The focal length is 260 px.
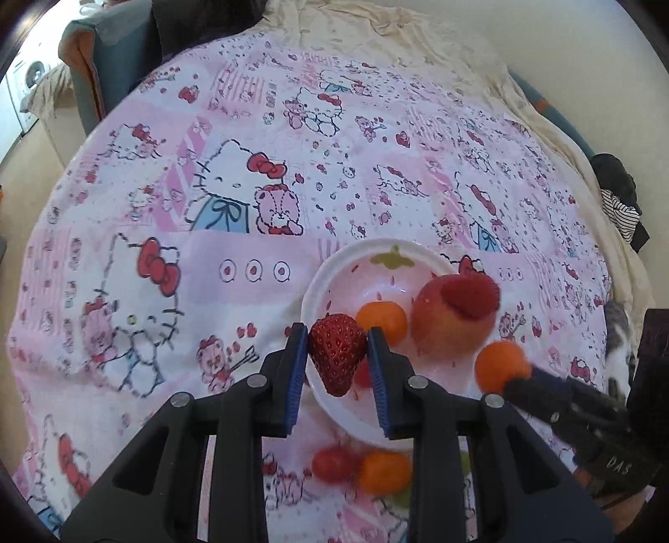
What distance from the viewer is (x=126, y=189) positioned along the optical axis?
0.170m

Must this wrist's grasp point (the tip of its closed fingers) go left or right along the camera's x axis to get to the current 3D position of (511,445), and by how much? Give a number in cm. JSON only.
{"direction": "right", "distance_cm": 4.9}

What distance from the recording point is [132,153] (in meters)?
0.183

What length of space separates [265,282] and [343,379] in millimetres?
122

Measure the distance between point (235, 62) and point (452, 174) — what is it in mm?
402

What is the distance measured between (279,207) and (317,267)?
0.217ft

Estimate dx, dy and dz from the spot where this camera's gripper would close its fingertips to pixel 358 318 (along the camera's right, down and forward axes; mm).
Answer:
(18, 5, 73)

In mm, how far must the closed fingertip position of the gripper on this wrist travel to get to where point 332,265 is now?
97

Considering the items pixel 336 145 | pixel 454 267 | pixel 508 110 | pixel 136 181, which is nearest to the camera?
pixel 136 181

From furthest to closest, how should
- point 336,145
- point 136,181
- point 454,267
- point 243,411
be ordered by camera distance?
1. point 336,145
2. point 454,267
3. point 136,181
4. point 243,411

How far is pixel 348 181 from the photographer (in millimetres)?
283

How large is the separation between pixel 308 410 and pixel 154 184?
0.235m

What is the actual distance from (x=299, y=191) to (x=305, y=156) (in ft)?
0.195

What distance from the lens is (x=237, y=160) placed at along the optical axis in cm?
24.7

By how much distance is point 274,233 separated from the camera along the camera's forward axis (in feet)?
0.714

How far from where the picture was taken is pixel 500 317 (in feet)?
0.877

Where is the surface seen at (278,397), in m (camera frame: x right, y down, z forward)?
(-0.018, 0.041, 0.073)

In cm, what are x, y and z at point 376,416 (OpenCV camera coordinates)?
(3.3, 12.4, 18.8)

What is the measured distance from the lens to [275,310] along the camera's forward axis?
0.199m

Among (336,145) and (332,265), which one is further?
(336,145)

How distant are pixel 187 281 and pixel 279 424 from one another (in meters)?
0.152

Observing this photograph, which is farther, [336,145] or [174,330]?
[336,145]

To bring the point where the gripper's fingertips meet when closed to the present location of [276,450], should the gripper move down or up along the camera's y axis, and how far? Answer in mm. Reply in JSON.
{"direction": "down", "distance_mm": 99}

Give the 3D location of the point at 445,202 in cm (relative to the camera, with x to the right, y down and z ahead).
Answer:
(14.5, -8.7, 31.3)

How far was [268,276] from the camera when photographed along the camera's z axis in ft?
0.674

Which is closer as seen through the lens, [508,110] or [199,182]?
[199,182]

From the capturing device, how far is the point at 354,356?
0.106m
